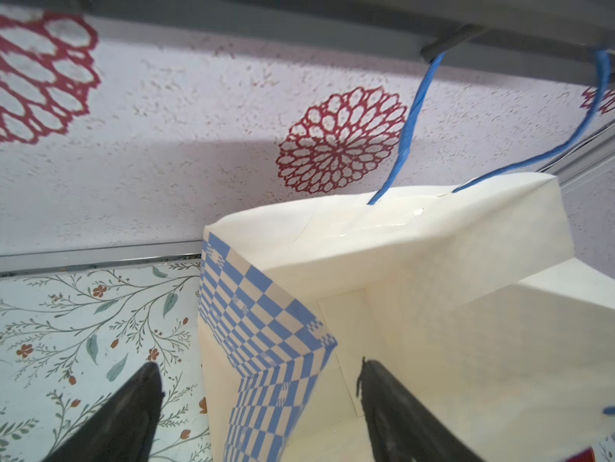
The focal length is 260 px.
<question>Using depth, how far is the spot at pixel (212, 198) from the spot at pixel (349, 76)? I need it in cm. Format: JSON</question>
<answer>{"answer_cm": 21.9}</answer>
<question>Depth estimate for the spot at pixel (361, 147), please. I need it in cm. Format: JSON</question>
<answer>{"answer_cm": 36.0}</answer>
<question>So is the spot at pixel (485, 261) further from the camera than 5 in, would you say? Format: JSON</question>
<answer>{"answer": true}</answer>
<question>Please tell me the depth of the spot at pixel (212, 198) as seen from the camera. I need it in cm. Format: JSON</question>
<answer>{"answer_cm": 34.9}</answer>
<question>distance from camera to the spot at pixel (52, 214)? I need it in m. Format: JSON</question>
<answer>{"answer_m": 0.275}</answer>
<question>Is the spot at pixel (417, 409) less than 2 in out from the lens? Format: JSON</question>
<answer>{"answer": false}</answer>
